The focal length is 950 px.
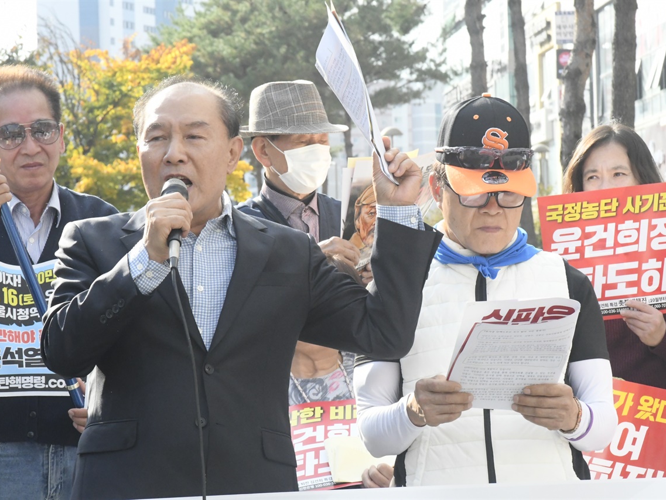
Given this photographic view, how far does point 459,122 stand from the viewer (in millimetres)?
3123

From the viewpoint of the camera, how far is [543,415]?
2663 millimetres

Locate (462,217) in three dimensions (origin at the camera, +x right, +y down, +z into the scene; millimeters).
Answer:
(415, -103, 3063)

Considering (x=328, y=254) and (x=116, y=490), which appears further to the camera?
(x=328, y=254)

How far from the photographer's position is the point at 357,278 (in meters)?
4.04

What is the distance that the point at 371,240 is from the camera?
4.43 m

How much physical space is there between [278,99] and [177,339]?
2.77m

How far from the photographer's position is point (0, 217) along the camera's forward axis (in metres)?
3.46

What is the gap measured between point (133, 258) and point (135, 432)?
1.61ft

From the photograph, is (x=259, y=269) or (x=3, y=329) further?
(x=3, y=329)

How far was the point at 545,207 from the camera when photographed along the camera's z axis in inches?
161

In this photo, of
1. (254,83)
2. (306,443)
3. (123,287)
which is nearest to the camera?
(123,287)

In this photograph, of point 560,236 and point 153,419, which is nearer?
point 153,419

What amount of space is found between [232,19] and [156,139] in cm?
3263

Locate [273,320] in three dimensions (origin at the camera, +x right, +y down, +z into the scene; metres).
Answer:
(-0.17, 0.21, 2.78)

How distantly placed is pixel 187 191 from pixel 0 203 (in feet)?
3.41

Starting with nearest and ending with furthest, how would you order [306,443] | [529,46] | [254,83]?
[306,443], [254,83], [529,46]

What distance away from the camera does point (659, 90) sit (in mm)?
31885

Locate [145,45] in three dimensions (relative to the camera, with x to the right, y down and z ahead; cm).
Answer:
(-707, -771, 3599)

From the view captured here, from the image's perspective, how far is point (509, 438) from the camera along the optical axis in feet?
9.37

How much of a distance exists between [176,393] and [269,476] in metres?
0.35

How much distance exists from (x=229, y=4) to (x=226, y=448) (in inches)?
1324

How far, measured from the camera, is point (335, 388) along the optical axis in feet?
13.6
